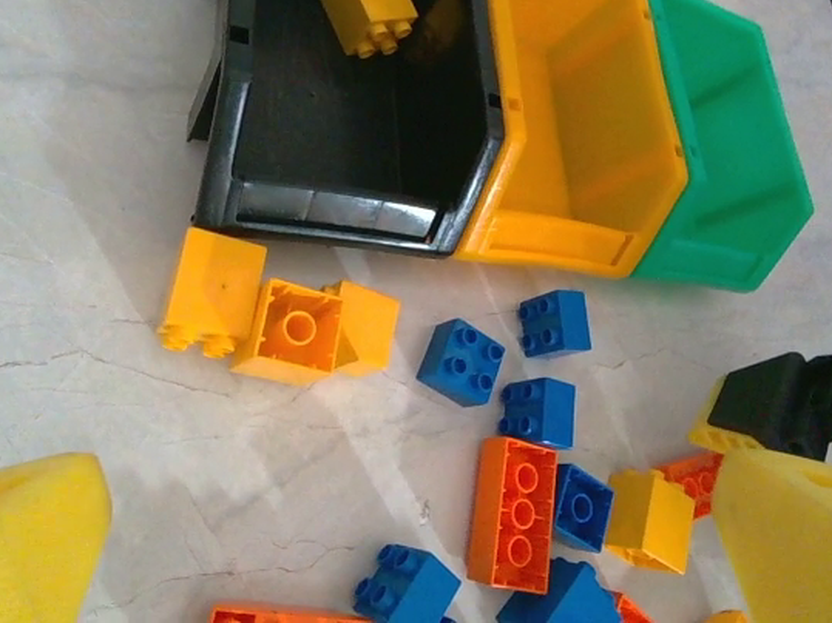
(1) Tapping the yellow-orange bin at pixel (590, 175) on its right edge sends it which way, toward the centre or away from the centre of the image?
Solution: toward the centre
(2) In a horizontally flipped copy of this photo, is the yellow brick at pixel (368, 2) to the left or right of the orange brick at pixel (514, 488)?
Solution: right
